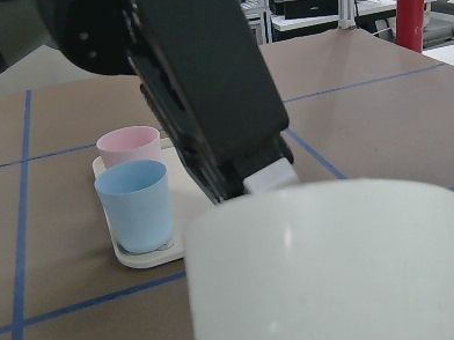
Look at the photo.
Query: need width of the pale-blue IKEA cup
[inches] Return JSON.
Result: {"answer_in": 2.7}
Query: Depth reading at the pale-blue IKEA cup (inches)? Return JSON.
Result: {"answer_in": 22.9}
Query: What's your best estimate of how long the pale-blue IKEA cup is (inches)? Return JSON.
Result: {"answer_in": 4.2}
